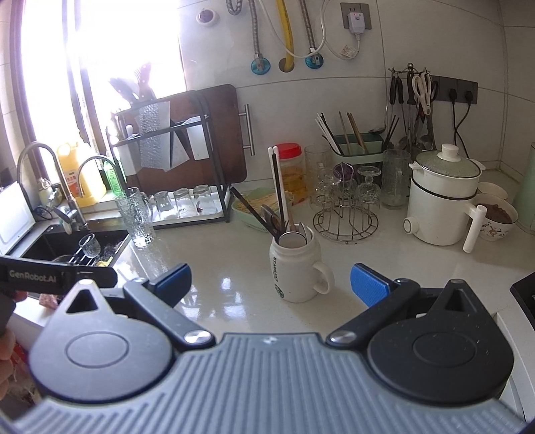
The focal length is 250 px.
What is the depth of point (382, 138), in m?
0.678
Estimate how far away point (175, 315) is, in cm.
6.4
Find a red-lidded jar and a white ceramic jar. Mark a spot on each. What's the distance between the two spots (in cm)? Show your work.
Red-lidded jar: at (292, 168), depth ≈ 68.9 cm
White ceramic jar: at (300, 271), depth ≈ 37.9 cm
Offset across the image ≈ 21.3 cm
Depth offset = 68.9 - 37.9 = 31.0 cm
Distance = √(offset across the image² + depth offset²) = √(21.3² + 31.0²) = 37.6 cm
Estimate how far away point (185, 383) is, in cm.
3.8
